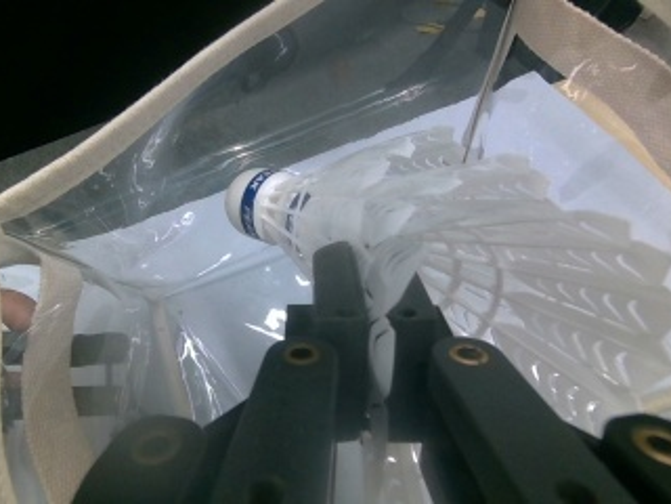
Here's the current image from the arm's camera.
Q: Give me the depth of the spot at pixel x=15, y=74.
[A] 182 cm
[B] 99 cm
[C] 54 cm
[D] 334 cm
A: [B] 99 cm
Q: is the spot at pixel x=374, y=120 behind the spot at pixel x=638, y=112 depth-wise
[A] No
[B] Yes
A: [B] Yes
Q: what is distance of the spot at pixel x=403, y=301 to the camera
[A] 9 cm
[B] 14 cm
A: [A] 9 cm
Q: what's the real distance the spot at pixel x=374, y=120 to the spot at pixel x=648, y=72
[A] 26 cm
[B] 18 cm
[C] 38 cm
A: [A] 26 cm
